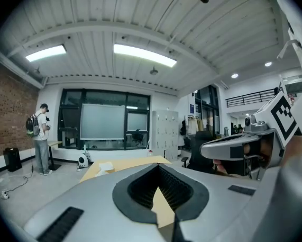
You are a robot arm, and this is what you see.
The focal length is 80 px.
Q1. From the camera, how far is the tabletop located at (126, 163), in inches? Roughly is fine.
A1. 36 in

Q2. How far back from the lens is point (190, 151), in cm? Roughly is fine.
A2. 269 cm

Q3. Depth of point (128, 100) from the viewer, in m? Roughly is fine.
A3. 2.99 m

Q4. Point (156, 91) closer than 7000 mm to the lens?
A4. yes

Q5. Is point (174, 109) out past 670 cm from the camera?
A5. no

